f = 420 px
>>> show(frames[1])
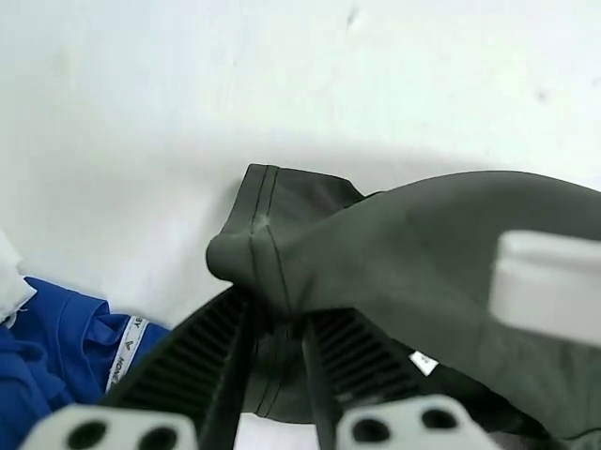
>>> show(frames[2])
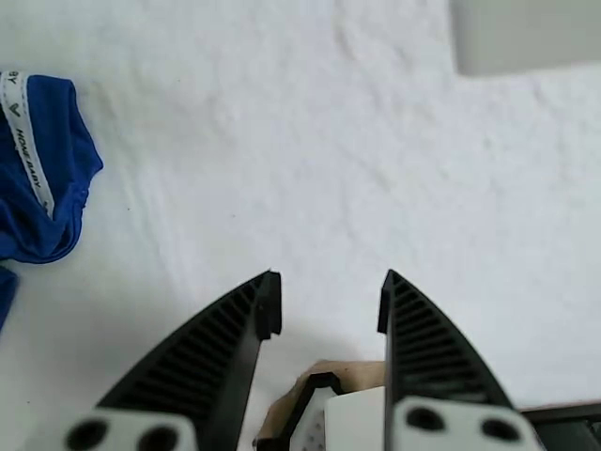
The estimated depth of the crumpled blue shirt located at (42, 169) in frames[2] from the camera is 7.7 inches.
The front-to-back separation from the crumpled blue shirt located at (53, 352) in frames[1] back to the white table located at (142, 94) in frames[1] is 1.7 inches.
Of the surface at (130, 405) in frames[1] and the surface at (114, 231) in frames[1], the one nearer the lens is the surface at (130, 405) in frames[1].
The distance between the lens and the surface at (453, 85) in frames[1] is 11.1 inches.
